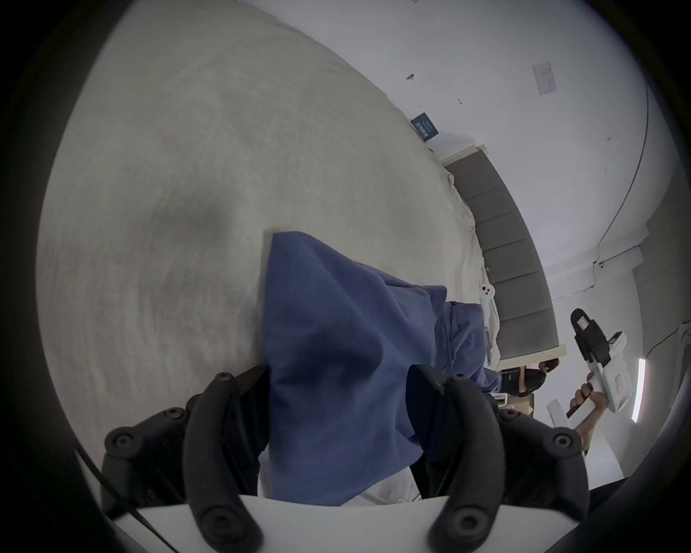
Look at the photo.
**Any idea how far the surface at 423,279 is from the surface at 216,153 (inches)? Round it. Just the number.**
11

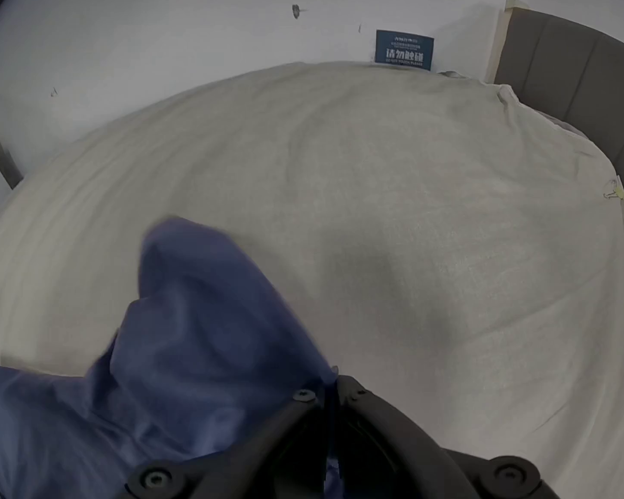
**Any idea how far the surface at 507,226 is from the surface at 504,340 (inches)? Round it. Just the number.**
4

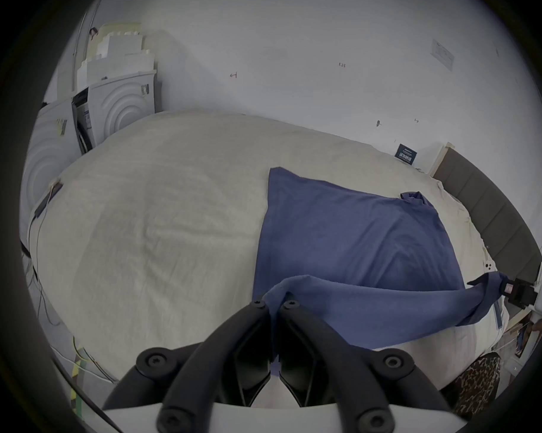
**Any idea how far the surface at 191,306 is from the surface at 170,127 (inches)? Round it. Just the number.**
29

